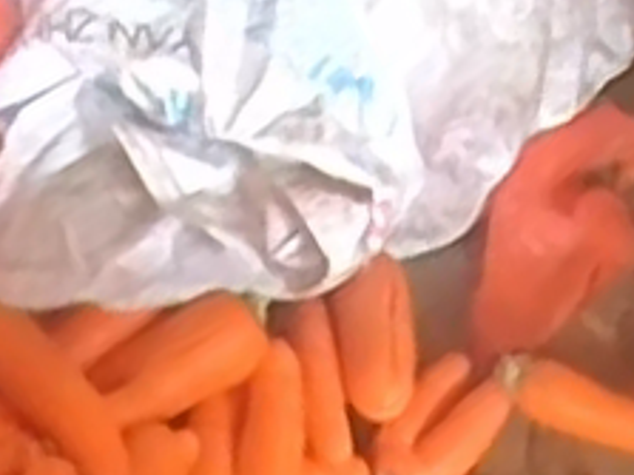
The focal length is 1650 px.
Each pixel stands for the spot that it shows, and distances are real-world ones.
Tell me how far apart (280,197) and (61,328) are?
0.662 feet

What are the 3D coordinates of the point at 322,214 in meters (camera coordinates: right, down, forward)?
(0.004, -0.015, 1.085)

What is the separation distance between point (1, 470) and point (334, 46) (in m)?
0.359

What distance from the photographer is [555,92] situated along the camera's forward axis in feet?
4.701

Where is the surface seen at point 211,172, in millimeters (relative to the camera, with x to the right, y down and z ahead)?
(-72, -45, 1158)

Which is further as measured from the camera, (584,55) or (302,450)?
(584,55)

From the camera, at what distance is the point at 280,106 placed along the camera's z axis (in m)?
1.115

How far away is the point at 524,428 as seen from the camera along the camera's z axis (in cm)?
123.7

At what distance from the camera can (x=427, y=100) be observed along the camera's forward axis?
1.298m

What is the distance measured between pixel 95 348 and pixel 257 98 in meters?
0.216

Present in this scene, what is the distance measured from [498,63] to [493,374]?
270 millimetres

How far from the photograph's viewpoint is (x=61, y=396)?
106.4cm

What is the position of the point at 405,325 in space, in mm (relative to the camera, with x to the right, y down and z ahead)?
(67, 67, 1254)

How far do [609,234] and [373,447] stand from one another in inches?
12.61

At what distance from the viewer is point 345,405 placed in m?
1.198

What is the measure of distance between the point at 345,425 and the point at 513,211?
1.002 ft

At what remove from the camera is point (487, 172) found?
142.0 centimetres

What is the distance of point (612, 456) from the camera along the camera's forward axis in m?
1.215

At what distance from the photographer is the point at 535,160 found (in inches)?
56.68
